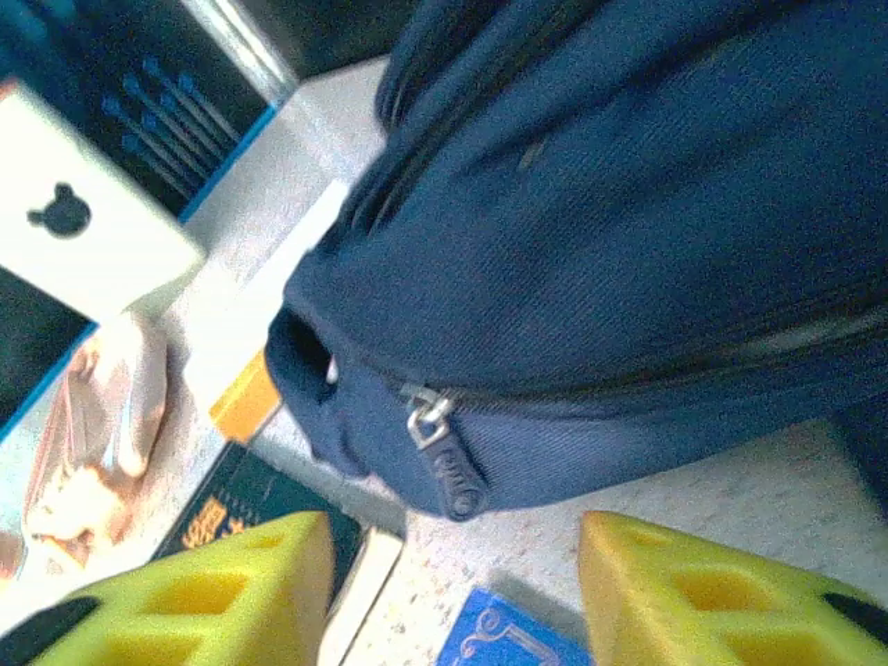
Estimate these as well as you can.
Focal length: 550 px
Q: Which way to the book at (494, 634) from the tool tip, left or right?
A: right
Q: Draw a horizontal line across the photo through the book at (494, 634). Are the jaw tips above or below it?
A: above
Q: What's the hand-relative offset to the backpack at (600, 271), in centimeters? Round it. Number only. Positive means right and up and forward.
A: (3, 4, 3)
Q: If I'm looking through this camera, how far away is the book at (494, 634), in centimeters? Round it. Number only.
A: 19
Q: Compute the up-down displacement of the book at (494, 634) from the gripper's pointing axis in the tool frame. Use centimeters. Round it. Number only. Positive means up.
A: -10
